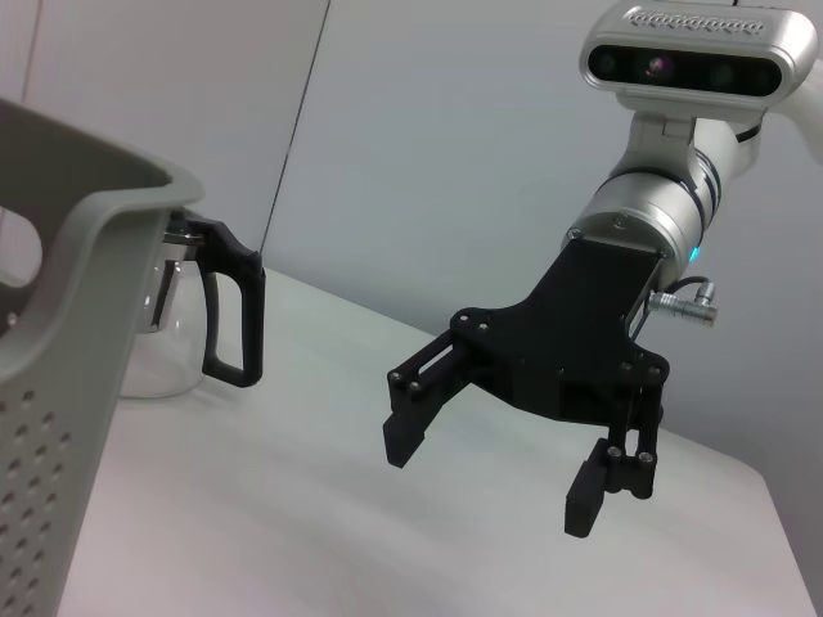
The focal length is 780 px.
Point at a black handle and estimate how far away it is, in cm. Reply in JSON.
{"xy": [221, 256], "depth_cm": 49.7}
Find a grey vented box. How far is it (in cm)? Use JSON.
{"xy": [98, 199], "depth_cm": 19.1}
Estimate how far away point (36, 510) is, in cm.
22.3
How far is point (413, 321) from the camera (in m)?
0.897
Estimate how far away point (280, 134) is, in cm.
86.6
